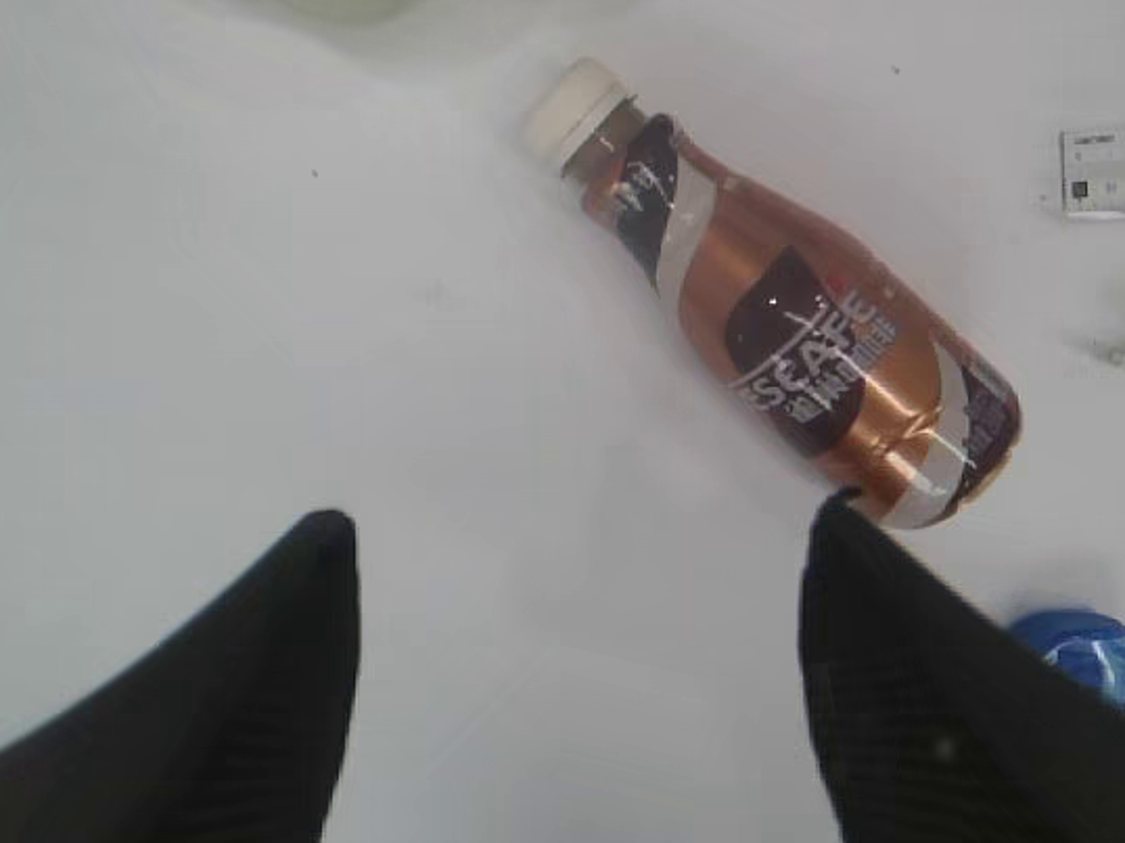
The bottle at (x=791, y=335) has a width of 5.2 cm.
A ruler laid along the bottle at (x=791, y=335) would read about 16.0 cm.
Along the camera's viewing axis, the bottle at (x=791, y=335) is 27.8 cm out.
